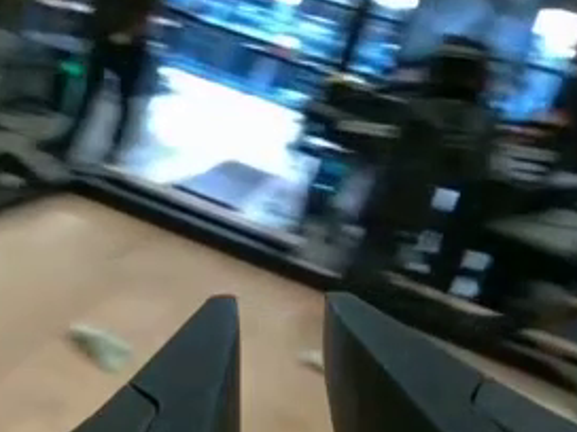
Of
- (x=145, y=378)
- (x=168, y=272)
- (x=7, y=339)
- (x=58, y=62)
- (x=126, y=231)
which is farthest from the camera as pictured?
(x=58, y=62)

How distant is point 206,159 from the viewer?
4453 mm

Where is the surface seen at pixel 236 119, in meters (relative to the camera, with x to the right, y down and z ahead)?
(-0.373, -0.673, 4.764)

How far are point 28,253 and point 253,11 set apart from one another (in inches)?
174.23

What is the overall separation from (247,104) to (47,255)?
4.216 meters

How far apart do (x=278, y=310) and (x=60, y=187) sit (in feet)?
0.974

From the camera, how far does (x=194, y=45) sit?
486.4cm

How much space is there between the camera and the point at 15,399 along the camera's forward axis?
15.58 inches

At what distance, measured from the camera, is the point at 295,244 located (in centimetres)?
83.8

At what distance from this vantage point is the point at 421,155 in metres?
0.599

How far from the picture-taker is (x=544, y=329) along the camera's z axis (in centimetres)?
74.1

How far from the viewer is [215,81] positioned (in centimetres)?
485.6

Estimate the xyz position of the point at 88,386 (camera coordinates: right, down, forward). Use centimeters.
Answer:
(-13.0, 11.0, 43.5)

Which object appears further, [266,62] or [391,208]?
[266,62]

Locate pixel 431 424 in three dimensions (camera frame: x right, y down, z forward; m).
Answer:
(0.013, 0.020, 0.068)

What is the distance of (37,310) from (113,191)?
0.314 m

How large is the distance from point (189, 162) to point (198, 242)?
11.889 feet

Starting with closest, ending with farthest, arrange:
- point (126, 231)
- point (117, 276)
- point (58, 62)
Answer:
point (117, 276), point (126, 231), point (58, 62)

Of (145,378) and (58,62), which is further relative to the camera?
(58,62)

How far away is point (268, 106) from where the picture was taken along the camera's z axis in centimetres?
474.5

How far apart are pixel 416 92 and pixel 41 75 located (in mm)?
4528

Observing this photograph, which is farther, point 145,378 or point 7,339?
point 7,339

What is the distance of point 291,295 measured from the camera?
721mm
